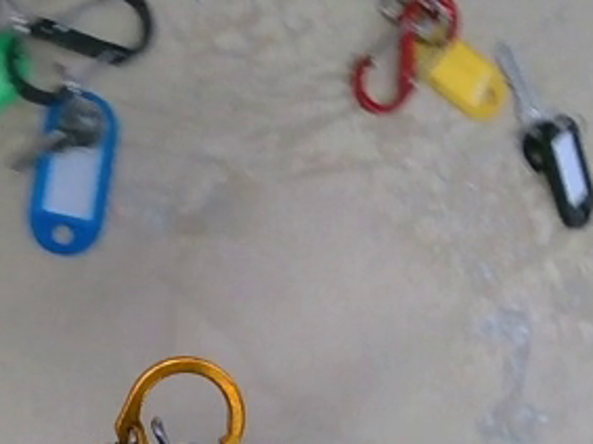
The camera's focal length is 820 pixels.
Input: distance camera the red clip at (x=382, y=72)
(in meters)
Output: 0.305 meters.
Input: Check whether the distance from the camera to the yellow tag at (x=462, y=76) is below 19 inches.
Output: Yep.
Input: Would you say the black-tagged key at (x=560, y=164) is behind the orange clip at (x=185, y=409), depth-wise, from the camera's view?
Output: Yep.
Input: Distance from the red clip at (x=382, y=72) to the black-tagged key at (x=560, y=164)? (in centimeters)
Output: 8.8 centimeters.
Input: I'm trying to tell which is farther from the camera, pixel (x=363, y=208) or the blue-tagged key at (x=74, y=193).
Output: Pixel (x=363, y=208).
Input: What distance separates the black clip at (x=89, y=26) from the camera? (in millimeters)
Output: 246 millimeters.
